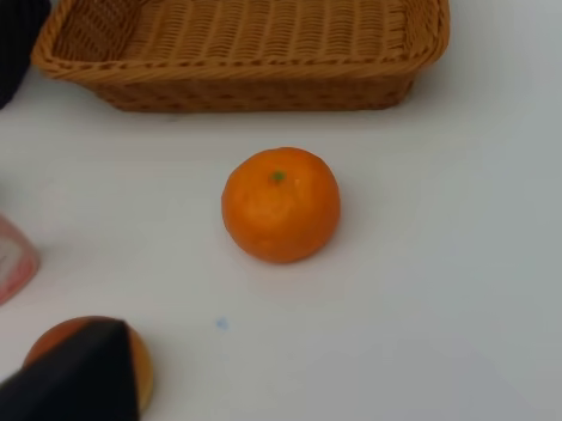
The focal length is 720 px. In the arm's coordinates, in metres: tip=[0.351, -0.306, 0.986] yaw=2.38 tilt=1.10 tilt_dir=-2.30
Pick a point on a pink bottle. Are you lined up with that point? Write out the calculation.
Pink bottle: at (19, 262)
Spot straight below the gripper: below the image
Error right in the image ~ -0.251 m
Error up in the image ~ 0.199 m
Image right, in the arm's axes = (cos(yaw), sin(yaw)) = (cos(2.38), sin(2.38)) = (-0.724, 0.690)
Image up, in the arm's axes = (-sin(yaw), cos(yaw)) = (-0.690, -0.724)
Move = error right * image right + error up * image up = -0.251 * (-0.724, 0.690) + 0.199 * (-0.690, -0.724) = (0.044, -0.317) m
Goal = tip + move = (0.351, -0.306) + (0.044, -0.317) = (0.395, -0.623) m
Length of the move = sqrt(0.044**2 + (-0.317)**2) = 0.320 m
Lined up (within 0.02 m)? 0.320 >= 0.02, so no
